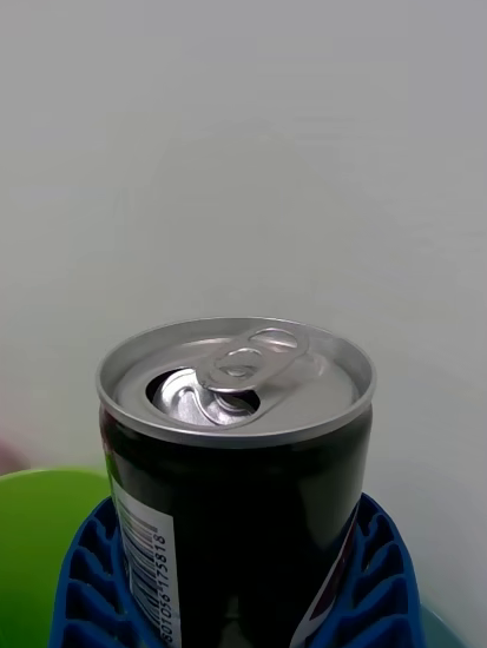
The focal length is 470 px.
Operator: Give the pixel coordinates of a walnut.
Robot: no walnut in view
